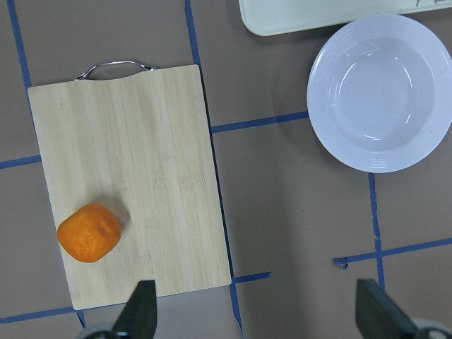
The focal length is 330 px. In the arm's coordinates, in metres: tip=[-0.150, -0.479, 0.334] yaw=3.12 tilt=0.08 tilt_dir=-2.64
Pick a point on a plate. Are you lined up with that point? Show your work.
Plate: pixel (380, 82)
Going straight down, the gripper lands at: (222, 192)
Error right in the image ≈ 0.240 m
Error up in the image ≈ 0.159 m
Image right, in the arm's axes = (cos(yaw), sin(yaw)) = (cos(3.12), sin(3.12)) = (-1.000, 0.022)
Image up, in the arm's axes = (-sin(yaw), cos(yaw)) = (-0.022, -1.000)
Move = error right × image right + error up × image up = 0.240 × (-1.000, 0.022) + 0.159 × (-0.022, -1.000) = (-0.243, -0.154) m
Target = tip + move = (-0.150, -0.479) + (-0.243, -0.154) = (-0.393, -0.633) m
Distance to move = √((-0.243)² + (-0.154)²) = 0.288 m
Lined up (within 0.02 m)? 0.288 ≥ 0.02, so no
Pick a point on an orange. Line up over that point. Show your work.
Orange: pixel (88, 234)
Going straight down, the gripper lands at: (222, 192)
Error right in the image ≈ -0.175 m
Error up in the image ≈ -0.038 m
Image right, in the arm's axes = (cos(yaw), sin(yaw)) = (cos(3.12), sin(3.12)) = (-1.000, 0.022)
Image up, in the arm's axes = (-sin(yaw), cos(yaw)) = (-0.022, -1.000)
Move = error right × image right + error up × image up = -0.175 × (-1.000, 0.022) + (-0.038) × (-0.022, -1.000) = (0.176, 0.034) m
Target = tip + move = (-0.150, -0.479) + (0.176, 0.034) = (0.026, -0.445) m
Distance to move = √(0.176² + 0.034²) = 0.179 m
Lined up to begin with (within 0.02 m)? 0.179 ≥ 0.02, so no
